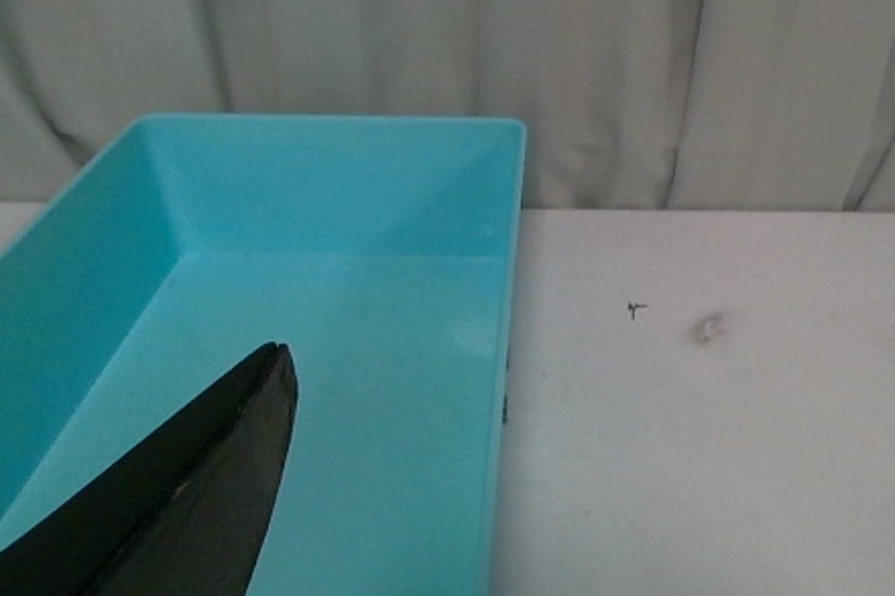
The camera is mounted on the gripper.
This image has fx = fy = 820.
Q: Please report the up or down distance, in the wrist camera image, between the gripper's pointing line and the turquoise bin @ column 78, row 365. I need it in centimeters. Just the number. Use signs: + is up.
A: -22.8
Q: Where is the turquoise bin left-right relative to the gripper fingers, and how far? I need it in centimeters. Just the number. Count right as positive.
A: -25.0
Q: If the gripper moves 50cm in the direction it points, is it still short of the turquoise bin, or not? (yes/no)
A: no
